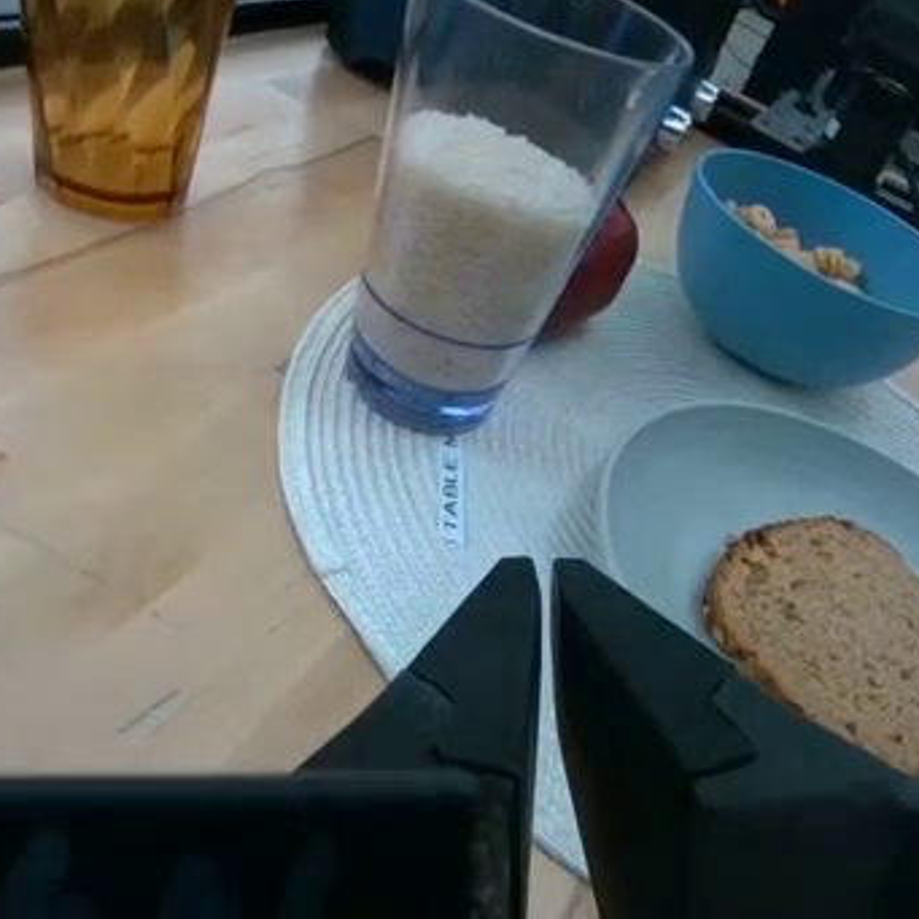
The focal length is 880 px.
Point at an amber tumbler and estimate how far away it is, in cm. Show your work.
Position in the image: (125, 63)
Endpoints: (30, 86), (211, 86)
Apparent size = 211 - 30 = 181 px
Physical size ≈ 6.6 cm
Depth = focal length · physical size / apparent size = 880 · 6.6 / 181 = 32.1 cm
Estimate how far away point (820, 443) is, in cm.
36.3
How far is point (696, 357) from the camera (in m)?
0.431
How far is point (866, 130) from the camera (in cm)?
68.8
